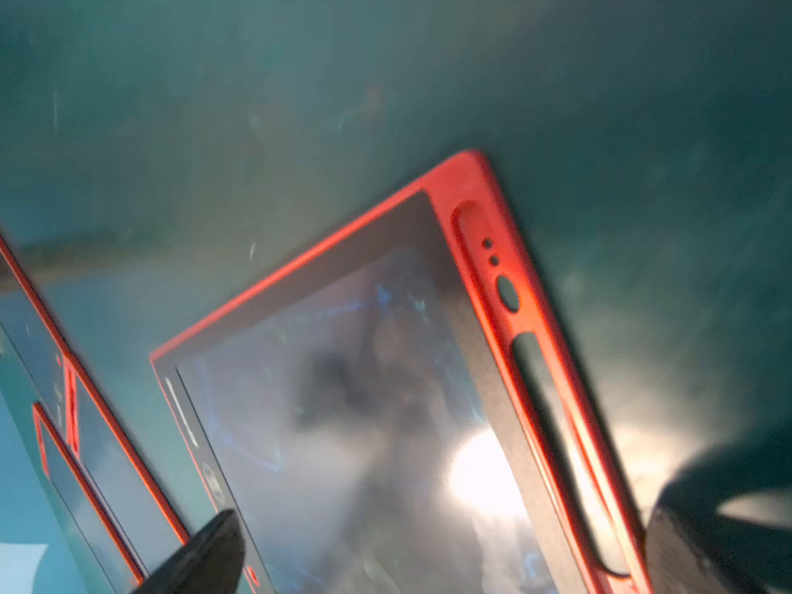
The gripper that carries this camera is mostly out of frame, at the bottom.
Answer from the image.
Measured at the fingertips, my distance to the tablet at pixel (369,435) is 2.2 inches.
